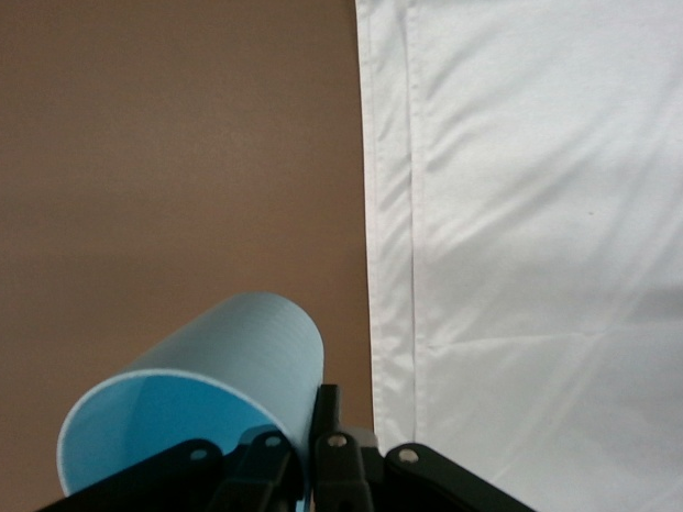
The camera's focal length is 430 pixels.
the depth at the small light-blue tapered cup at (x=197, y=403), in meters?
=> About 0.176m.
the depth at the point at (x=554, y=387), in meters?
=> About 0.420m.
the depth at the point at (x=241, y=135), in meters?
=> About 0.391m.
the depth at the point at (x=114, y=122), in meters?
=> About 0.397m.
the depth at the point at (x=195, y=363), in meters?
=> About 0.112m.
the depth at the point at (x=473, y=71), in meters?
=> About 0.362m.
